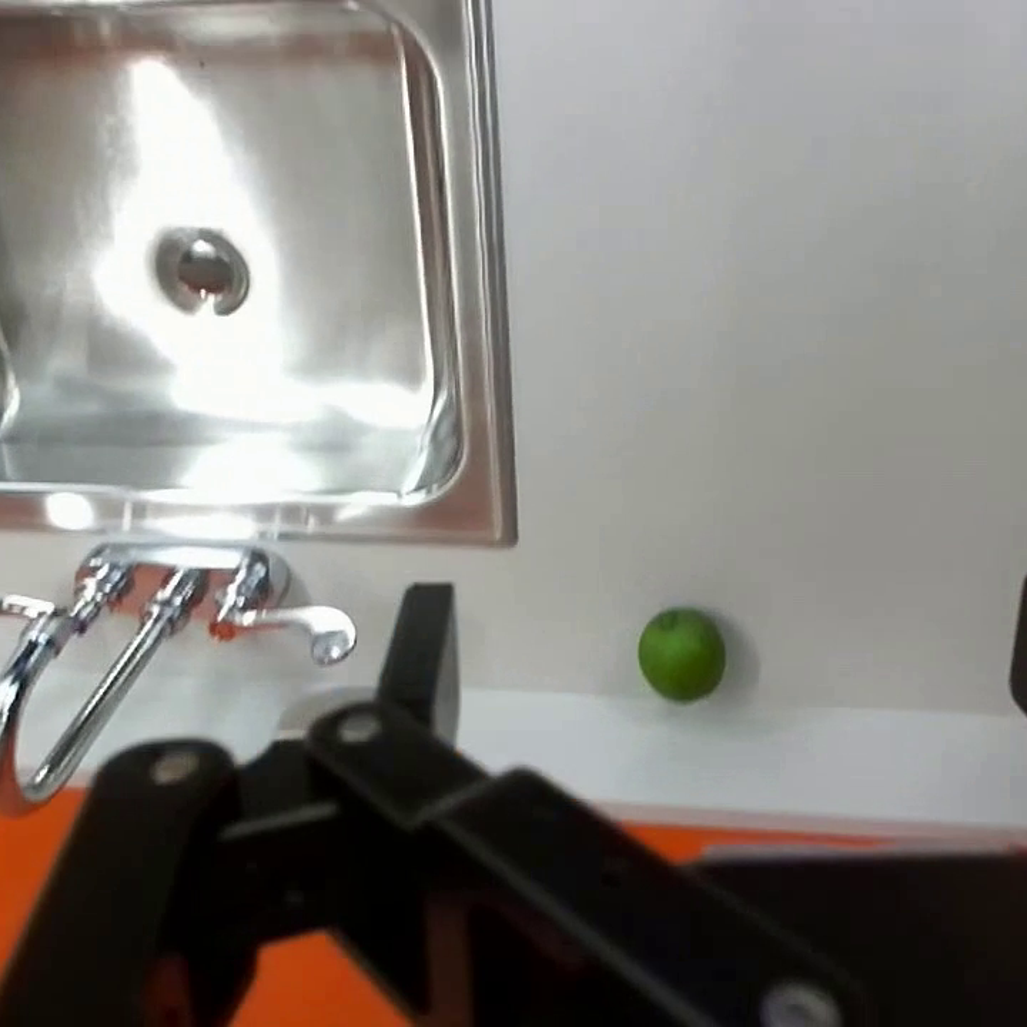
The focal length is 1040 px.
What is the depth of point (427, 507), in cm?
70.3
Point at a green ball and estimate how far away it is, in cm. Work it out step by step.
Location: (682, 655)
Edge pixels: (681, 606), (681, 703)
Span in pixels = 703 − 606 = 97 px
True span ≈ 6.9 cm
Distance = focal length × true span ÷ span in pixels = 1040 × 6.9 ÷ 97 = 74.0 cm
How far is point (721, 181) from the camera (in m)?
0.573
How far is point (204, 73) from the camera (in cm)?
66.6
